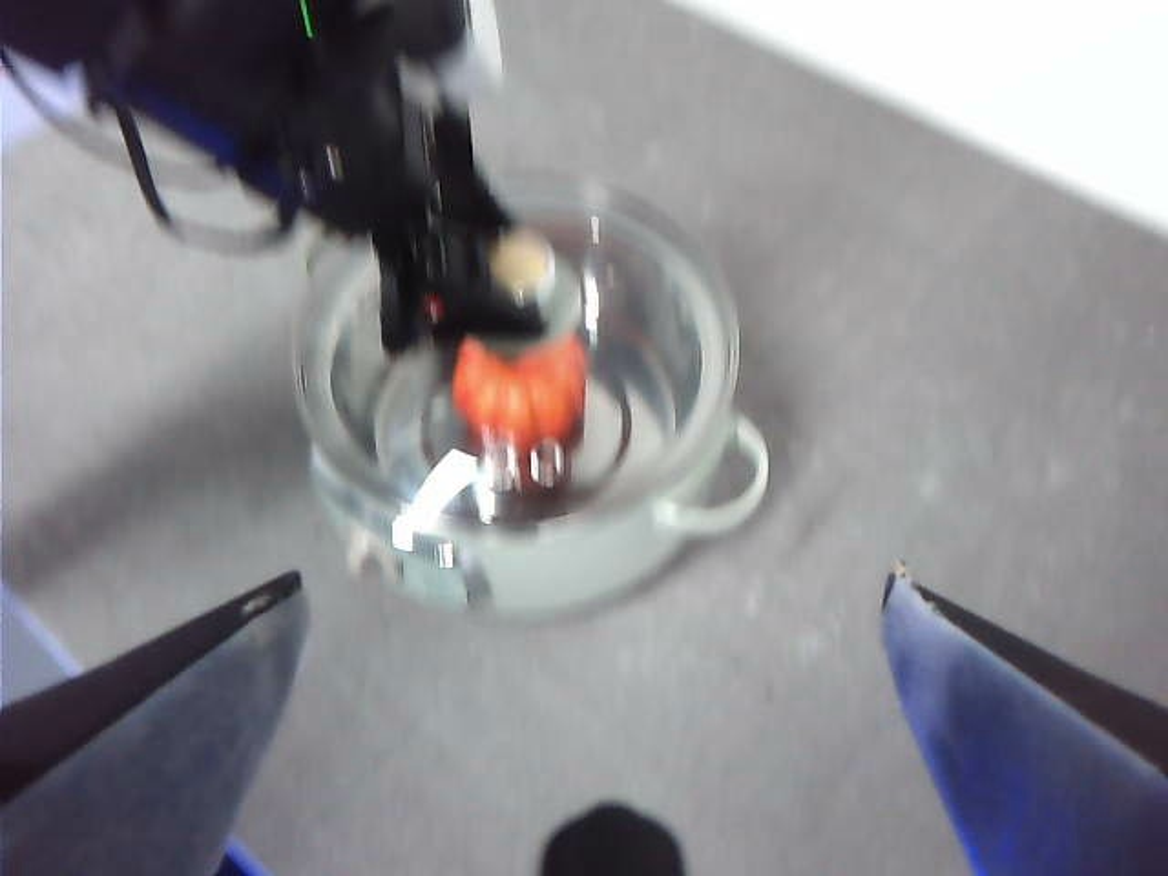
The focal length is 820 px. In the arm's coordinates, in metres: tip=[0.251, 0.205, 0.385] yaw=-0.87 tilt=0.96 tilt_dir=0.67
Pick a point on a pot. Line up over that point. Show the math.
Pot: pixel (550, 568)
Where the gripper would land: (553, 864)
Error right in the image: about -0.009 m
Error up in the image: about 0.123 m
Image right, in the arm's axes = (cos(yaw), sin(yaw)) = (cos(-0.87), sin(-0.87)) = (0.645, -0.764)
Image up, in the arm's axes = (-sin(yaw), cos(yaw)) = (0.764, 0.645)
Move = error right * image right + error up * image up = -0.009 * (0.645, -0.764) + 0.123 * (0.764, 0.645) = (0.088, 0.086) m
Goal = tip + move = (0.251, 0.205) + (0.088, 0.086) = (0.339, 0.291) m
Length of the move = sqrt(0.088^2 + 0.086^2) = 0.123 m
Lined up before moving (within 0.02 m)? 0.123 >= 0.02, so no
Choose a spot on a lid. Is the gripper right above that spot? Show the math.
Lid: pixel (676, 311)
Where the gripper would land: (553, 864)
Error right in the image: about 0.059 m
Error up in the image: about 0.280 m
Image right, in the arm's axes = (cos(yaw), sin(yaw)) = (cos(-0.87), sin(-0.87)) = (0.645, -0.764)
Image up, in the arm's axes = (-sin(yaw), cos(yaw)) = (0.764, 0.645)
Move = error right * image right + error up * image up = 0.059 * (0.645, -0.764) + 0.280 * (0.764, 0.645) = (0.252, 0.136) m
Goal = tip + move = (0.251, 0.205) + (0.252, 0.136) = (0.503, 0.341) m
Length of the move = sqrt(0.252^2 + 0.136^2) = 0.286 m
Lined up (within 0.02 m)? 0.286 >= 0.02, so no
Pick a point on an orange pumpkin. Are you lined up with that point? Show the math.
Orange pumpkin: pixel (521, 384)
Where the gripper would land: (553, 864)
Error right in the image: about -0.030 m
Error up in the image: about 0.224 m
Image right, in the arm's axes = (cos(yaw), sin(yaw)) = (cos(-0.87), sin(-0.87)) = (0.645, -0.764)
Image up, in the arm's axes = (-sin(yaw), cos(yaw)) = (0.764, 0.645)
Move = error right * image right + error up * image up = -0.030 * (0.645, -0.764) + 0.224 * (0.764, 0.645) = (0.152, 0.167) m
Goal = tip + move = (0.251, 0.205) + (0.152, 0.167) = (0.403, 0.372) m
Length of the move = sqrt(0.152^2 + 0.167^2) = 0.226 m
Lined up (within 0.02 m)? 0.226 >= 0.02, so no
